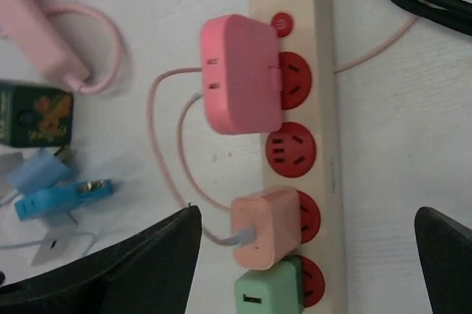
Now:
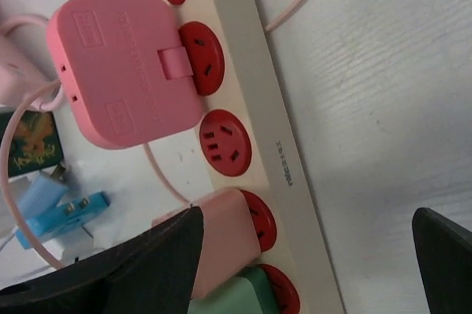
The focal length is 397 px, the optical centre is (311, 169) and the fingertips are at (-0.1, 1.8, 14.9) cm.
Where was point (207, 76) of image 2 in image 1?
[292, 95]
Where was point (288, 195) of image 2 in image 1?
[331, 200]
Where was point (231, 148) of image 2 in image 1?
[297, 154]
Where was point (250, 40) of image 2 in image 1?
[328, 76]
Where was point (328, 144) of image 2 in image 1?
[365, 167]
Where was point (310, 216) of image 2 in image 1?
[339, 221]
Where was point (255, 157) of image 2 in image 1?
[317, 164]
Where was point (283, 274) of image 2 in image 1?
[315, 264]
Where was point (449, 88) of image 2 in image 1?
[468, 141]
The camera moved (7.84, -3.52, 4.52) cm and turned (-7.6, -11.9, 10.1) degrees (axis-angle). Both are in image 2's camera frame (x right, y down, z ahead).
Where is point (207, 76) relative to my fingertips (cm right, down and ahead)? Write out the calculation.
Match in image 1: (292, 95)
Lens distortion: small
Corrected for the turn = (292, 95) rotated by (7.6, 11.9, -10.1) degrees = (357, 35)
Parallax in x = 357 - 207 = 150 px
Pixels from centre = 357 - 311 = 46 px
Depth = (focal length × move right - pixels from centre × move ahead) / parallax = (397 × 7.84 - 46 × 4.52) / 150 = (3112.48 - 207.92) / 150 = 2904.56 / 150 = 19.4 cm
Right of the camera = (x - centre x) × depth / focal length = (207 - 311) × 19.4 / 397 = -5.1 cm
Down from the camera = (y - centre y) × depth / focal length = (76 - 169) × 19.4 / 397 = -4.5 cm
From the fingertips = (right, down, depth) - fingertips = (-5.1, -4.5, 19.4) - (-0.1, 1.8, 14.9) = (-5.0, -6.3, 4.5) cm
Is that point where the fingertips would close? no
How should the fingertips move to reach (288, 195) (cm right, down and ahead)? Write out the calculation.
Match in image 1: (331, 200)
Lens distortion: small
Corrected for the turn = (331, 200) rotated by (7.6, 11.9, -10.1) degrees = (416, 136)
Parallax in x = 416 - 288 = 128 px
Pixels from centre = 416 - 311 = 105 px
Depth = (focal length × move right - pixels from centre × move ahead) / parallax = (397 × 7.84 - 105 × 4.52) / 128 = (3112.48 - 474.6) / 128 = 2637.88 / 128 = 20.6 cm
Right of the camera = (x - centre x) × depth / focal length = (288 - 311) × 20.6 / 397 = -1.2 cm
Down from the camera = (y - centre y) × depth / focal length = (195 - 169) × 20.6 / 397 = 1.3 cm
From the fingertips = (right, down, depth) - fingertips = (-1.2, 1.3, 20.6) - (-0.1, 1.8, 14.9) = (-1.1, -0.5, 5.7) cm
Is that point where the fingertips would close? no
